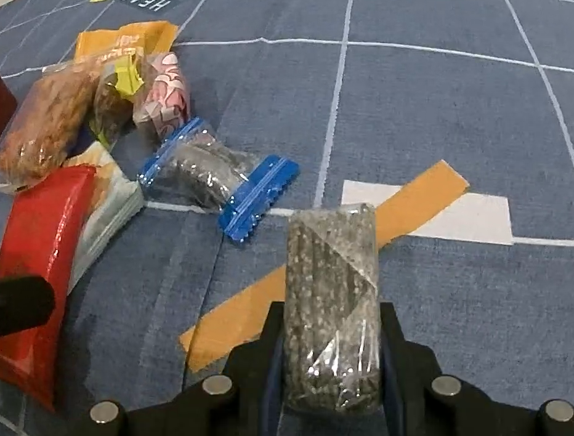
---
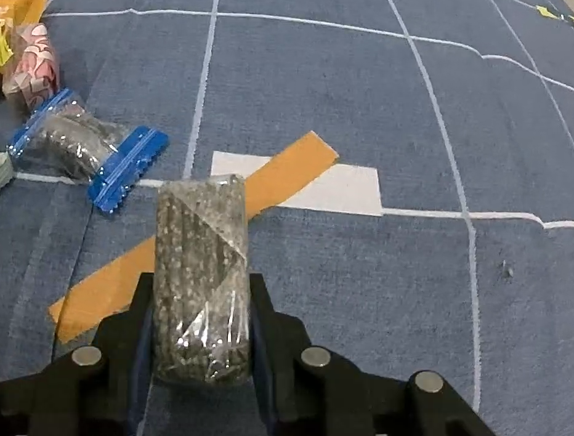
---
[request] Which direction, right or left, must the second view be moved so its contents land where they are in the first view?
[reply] Right
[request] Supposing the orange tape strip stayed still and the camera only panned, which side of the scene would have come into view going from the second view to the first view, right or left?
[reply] Left
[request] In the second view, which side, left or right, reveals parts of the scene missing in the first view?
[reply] Right
